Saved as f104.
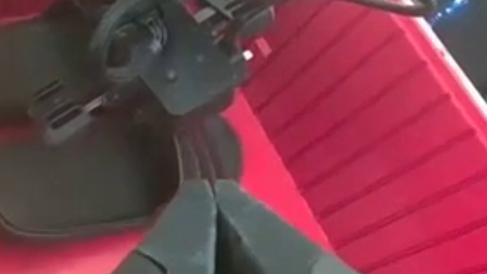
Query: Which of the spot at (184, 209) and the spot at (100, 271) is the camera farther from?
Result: The spot at (100, 271)
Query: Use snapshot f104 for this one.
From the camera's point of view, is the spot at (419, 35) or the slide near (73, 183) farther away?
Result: The spot at (419, 35)
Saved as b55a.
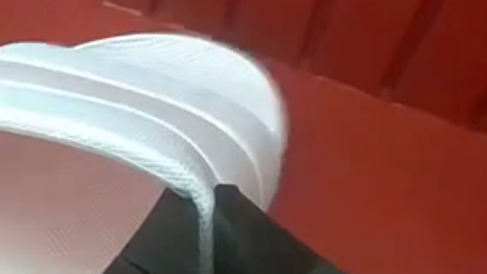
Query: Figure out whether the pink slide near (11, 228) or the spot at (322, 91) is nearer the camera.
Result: The pink slide near (11, 228)
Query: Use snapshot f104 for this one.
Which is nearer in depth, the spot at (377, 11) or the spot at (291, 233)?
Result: The spot at (291, 233)
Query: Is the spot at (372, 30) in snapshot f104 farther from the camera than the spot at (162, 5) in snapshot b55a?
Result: Yes
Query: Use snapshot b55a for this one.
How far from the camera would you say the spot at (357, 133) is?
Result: Approx. 0.236 meters
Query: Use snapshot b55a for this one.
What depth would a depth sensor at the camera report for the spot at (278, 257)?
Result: Approx. 0.077 meters
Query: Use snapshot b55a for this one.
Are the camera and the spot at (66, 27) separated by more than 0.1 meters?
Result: Yes
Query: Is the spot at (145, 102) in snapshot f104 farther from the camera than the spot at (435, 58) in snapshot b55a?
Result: Yes
